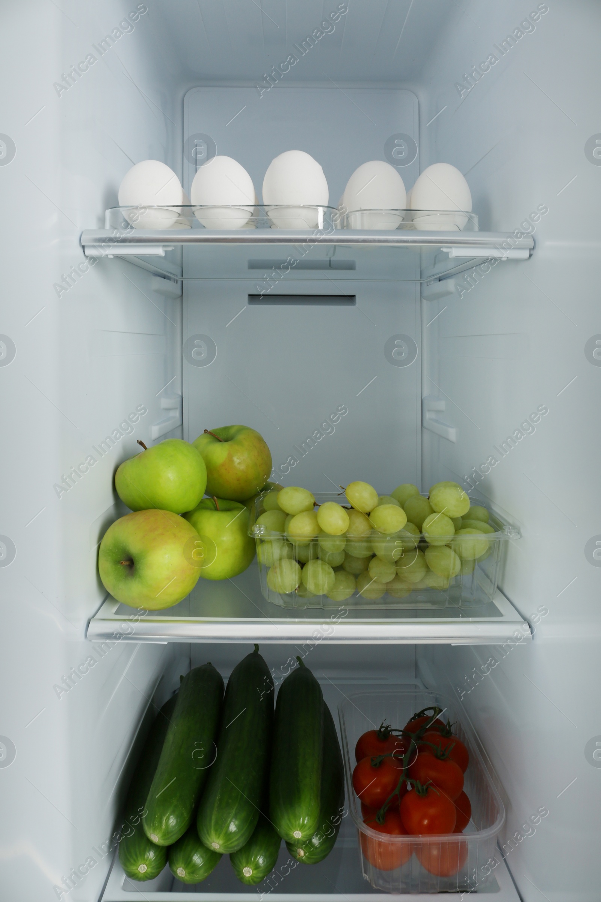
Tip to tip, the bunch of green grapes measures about 17.1 centimeters.
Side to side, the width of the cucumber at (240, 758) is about 4.0 centimeters.
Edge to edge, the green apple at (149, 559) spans 7.3 centimeters.
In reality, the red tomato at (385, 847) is 4.3 centimeters wide.
